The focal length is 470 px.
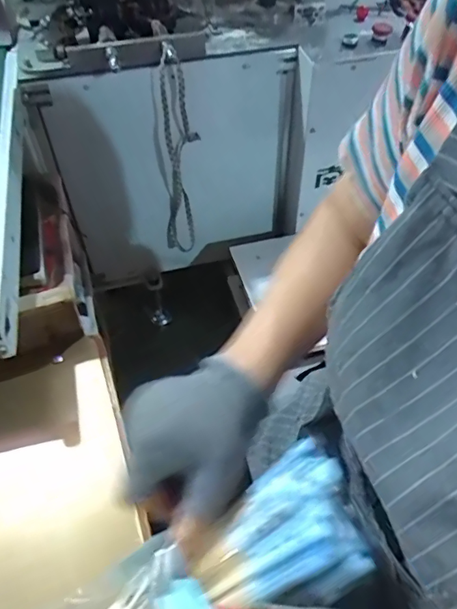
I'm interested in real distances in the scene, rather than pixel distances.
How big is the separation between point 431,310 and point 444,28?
134mm

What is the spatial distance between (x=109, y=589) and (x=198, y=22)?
934 millimetres

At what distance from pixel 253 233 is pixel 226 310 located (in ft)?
0.818

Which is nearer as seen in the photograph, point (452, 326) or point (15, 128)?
point (452, 326)

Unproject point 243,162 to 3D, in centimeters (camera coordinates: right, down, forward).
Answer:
(3.3, -30.5, 102.0)

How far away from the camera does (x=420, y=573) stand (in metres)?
0.220

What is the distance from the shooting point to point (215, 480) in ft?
0.983

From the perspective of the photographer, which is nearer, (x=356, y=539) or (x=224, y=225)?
(x=356, y=539)

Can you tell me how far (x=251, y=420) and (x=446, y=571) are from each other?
0.462ft

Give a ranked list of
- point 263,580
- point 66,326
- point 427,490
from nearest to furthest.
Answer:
point 427,490
point 263,580
point 66,326

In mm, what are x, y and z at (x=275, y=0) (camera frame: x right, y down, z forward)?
(92, -600, 935)

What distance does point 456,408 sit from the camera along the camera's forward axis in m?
0.217

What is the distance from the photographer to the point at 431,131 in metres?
0.239

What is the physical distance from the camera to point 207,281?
1260mm

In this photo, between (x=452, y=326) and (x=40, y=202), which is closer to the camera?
(x=452, y=326)

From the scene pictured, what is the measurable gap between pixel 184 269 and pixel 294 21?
1.949 feet

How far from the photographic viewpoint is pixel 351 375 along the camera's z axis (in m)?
0.260

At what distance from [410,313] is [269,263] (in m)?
0.844

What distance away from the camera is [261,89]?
0.924 m

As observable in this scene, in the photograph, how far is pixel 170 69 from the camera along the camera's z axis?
812 millimetres

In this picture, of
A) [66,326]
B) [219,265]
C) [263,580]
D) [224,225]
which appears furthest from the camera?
[219,265]

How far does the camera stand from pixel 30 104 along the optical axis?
79.8 cm

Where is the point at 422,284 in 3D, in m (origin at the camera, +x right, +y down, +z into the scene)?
(0.096, -0.010, 0.234)
